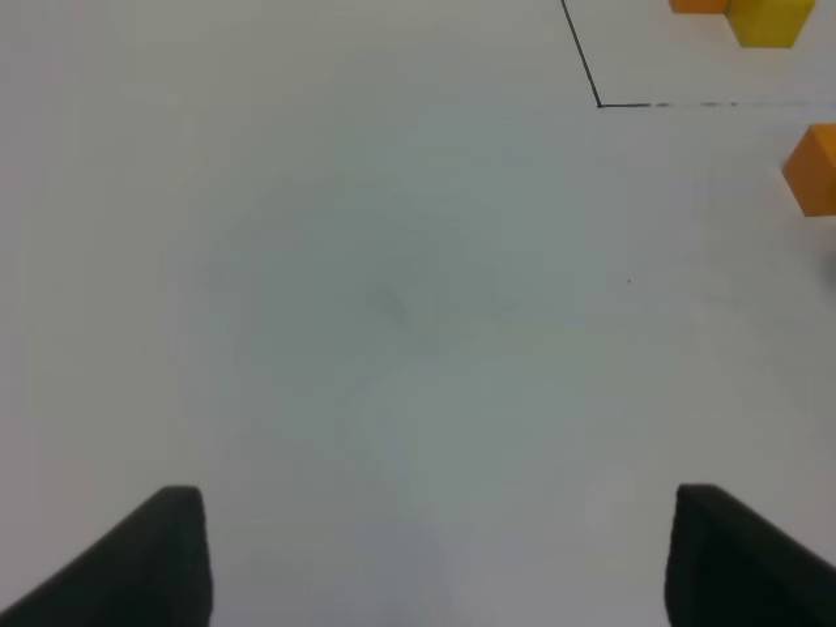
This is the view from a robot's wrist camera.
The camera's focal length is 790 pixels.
What is the separation between the fingertips and the orange cube at (813, 169)? Use mm. Leave out the unit.
Answer: 426
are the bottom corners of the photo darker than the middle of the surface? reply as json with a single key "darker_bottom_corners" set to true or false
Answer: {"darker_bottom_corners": true}
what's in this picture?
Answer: a mostly empty pale grey surface with a few orange and yellow blocks near the top right, some thin dark lines, and two dark gripper fingers at the bottom.
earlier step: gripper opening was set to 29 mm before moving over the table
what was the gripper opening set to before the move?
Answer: 29 mm
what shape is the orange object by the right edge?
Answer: it looks like a cube or a boxy block, partly cut off by the edge of the photo.
